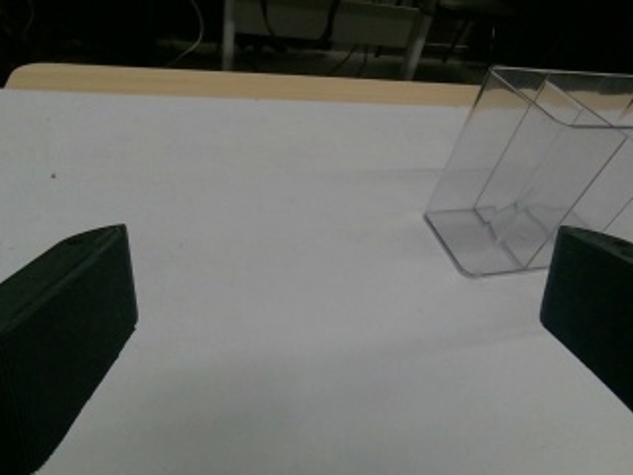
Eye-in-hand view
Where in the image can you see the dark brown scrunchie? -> There isn't a dark brown scrunchie in this view.
